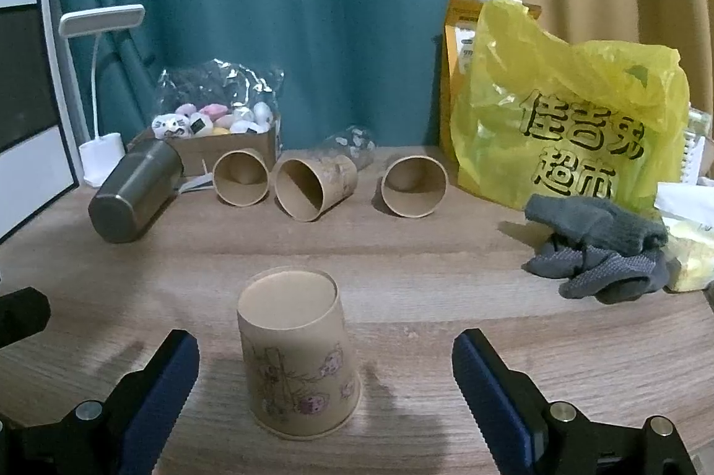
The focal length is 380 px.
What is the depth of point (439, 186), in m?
0.419
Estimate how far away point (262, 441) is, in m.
0.198
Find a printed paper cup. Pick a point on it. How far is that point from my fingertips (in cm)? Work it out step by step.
Where the fingertips would meet: pixel (329, 335), depth ≈ 12.9 cm
Printed paper cup: pixel (297, 357), depth ≈ 17.4 cm
Ahead = object depth - fingertip depth = 17.4 - 12.9 = 4.5 cm
Right of the fingertips ≈ -1.5 cm
Down from the fingertips ≈ 2.4 cm
Distance = sqrt(ahead^2 + right^2 + down^2) = sqrt(4.5^2 + (-1.5)^2 + 2.4^2) = 5.3 cm
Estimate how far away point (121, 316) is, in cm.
30.1
